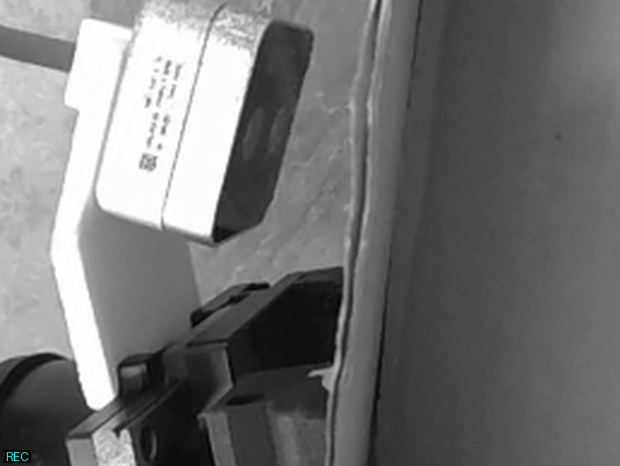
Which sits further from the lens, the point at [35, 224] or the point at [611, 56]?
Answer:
point at [35, 224]
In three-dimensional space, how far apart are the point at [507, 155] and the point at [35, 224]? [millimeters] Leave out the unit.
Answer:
665
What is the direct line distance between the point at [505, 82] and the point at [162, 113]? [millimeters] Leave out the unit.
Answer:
86
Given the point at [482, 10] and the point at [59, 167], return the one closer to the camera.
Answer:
point at [482, 10]
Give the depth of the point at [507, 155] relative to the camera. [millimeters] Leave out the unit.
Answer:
87
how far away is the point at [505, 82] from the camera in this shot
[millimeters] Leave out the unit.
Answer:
87
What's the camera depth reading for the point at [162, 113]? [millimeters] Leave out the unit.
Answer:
161
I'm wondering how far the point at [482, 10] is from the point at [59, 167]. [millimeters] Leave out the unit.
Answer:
673
